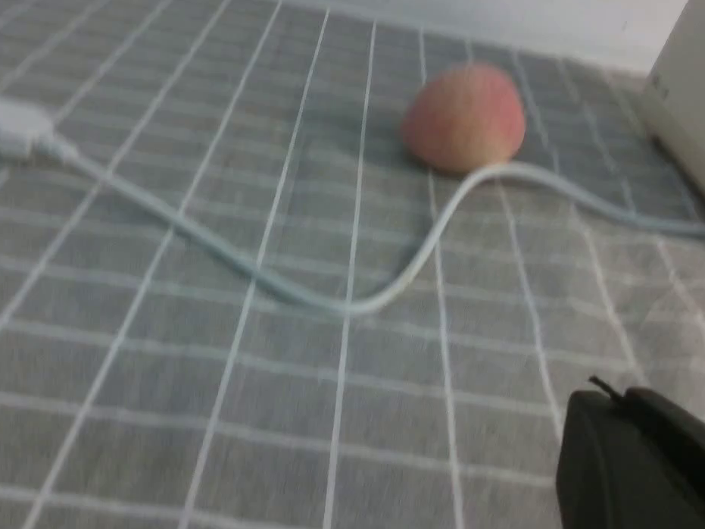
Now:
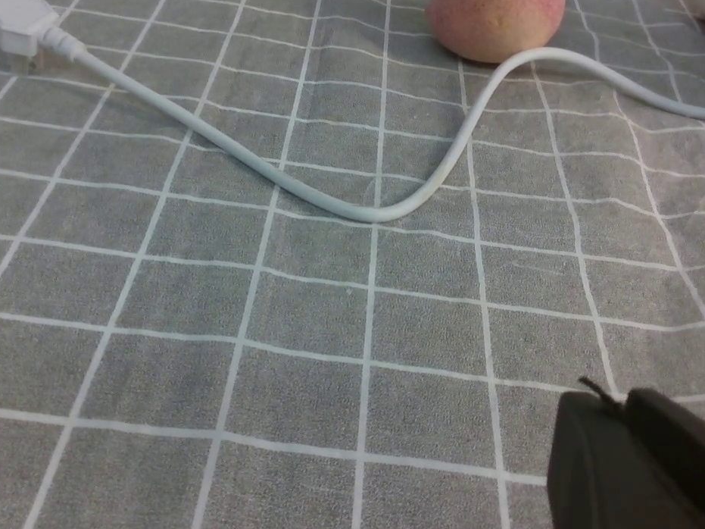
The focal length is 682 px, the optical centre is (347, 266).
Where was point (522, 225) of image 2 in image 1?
[486, 322]
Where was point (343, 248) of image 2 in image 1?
[315, 339]
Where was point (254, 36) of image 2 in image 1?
[237, 145]
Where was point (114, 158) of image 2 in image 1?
[99, 250]
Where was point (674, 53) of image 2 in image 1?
[625, 171]
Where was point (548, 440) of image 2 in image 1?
[511, 528]
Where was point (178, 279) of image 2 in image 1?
[154, 363]
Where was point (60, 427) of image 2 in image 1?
[29, 505]
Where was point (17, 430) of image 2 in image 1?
out of view
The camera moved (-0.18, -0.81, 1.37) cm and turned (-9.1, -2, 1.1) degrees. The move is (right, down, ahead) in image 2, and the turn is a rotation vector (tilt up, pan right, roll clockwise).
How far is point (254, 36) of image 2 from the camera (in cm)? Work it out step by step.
Same point in image 1: (237, 145)
Lens distortion: small
Corrected for the turn = (237, 145) rotated by (9.1, 2, -1.1) degrees = (254, 32)
Parallax in y = 32 − 36 = -4 px, too small to triangulate
Depth by eye ≈ 38.7 cm
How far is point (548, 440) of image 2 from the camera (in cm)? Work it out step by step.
Same point in image 1: (511, 528)
Lens distortion: small
Corrected for the turn = (511, 528) rotated by (9.1, 2, -1.1) degrees = (532, 408)
Parallax in y = 408 − 440 = -32 px
Pixels from centre = 408 − 266 = 142 px
Depth = (focal length × move down − pixels from centre × move ahead) / parallax = (682 × (-0.81) − 142 × 1.37) / (-32) = (-552.42 − 194.54) / (-32) = -746.96 / (-32) = 23.3 cm
